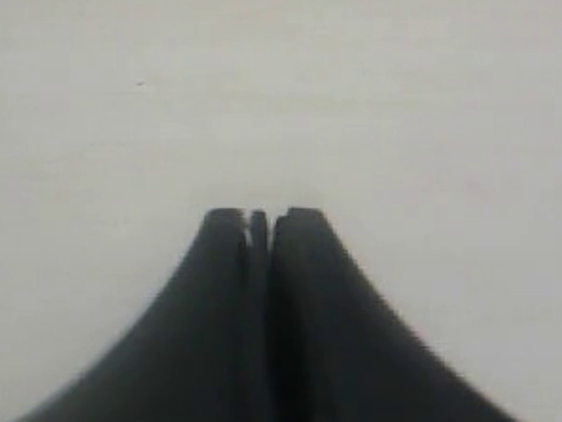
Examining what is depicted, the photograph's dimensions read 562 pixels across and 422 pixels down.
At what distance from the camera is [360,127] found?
44.8cm

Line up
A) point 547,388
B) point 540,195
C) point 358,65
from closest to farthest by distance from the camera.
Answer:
point 547,388 → point 540,195 → point 358,65

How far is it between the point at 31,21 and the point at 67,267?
0.211 meters

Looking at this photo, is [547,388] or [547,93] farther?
[547,93]

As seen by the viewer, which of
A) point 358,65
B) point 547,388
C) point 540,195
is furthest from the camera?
point 358,65

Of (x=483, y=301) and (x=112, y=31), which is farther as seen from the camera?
(x=112, y=31)

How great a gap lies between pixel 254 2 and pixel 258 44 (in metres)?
0.048

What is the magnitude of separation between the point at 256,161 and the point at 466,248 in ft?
0.351

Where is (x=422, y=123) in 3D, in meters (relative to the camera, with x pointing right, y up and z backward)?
(0.068, 0.042, -0.447)

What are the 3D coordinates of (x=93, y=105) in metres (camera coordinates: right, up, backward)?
(-0.096, 0.054, -0.475)

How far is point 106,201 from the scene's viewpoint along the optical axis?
418mm

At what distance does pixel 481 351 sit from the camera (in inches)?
13.47

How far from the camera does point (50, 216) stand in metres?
0.413

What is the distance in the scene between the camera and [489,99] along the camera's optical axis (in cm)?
46.0

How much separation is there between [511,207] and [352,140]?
0.082 m

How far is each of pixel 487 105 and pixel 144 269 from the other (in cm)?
18.8

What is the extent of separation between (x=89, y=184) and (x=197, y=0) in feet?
0.555

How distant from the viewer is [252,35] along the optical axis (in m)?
0.518

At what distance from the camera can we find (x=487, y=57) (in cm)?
48.8

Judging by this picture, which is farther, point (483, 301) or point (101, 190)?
point (101, 190)

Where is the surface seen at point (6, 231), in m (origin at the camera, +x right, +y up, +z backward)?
(-0.118, -0.008, -0.406)

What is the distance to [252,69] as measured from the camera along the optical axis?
0.492 meters

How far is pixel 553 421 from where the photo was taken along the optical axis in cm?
31.7
